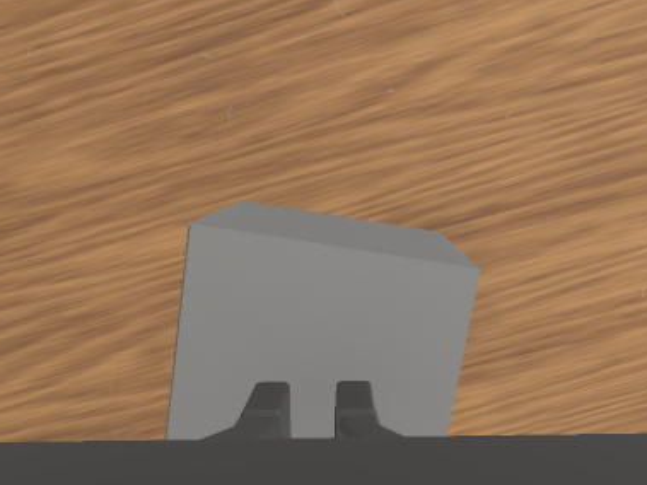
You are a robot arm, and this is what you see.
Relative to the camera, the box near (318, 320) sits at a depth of 0.171m.
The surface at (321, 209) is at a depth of 0.249m.
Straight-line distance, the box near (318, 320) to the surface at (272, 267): 0.021m.
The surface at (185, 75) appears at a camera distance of 0.244m.
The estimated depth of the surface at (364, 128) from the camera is 0.243m.
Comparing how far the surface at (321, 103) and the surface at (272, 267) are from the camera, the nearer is the surface at (272, 267).
